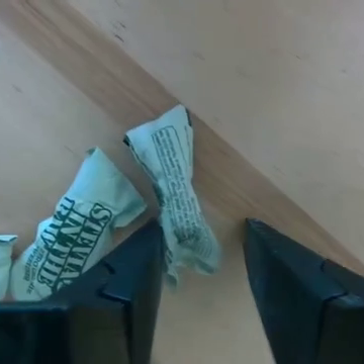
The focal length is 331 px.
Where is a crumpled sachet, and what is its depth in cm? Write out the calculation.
Pixel: (173, 192)
Edges: (154, 119), (202, 273)
Span in the image = √((202 - 154)² + (273 - 119)²) = 161 px
Actual span ≈ 5.1 cm
Distance = focal length × actual span / span in the image = 331 × 5.1 / 161 = 10.5 cm
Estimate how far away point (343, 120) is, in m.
0.106
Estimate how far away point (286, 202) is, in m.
0.108
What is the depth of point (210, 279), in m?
0.110
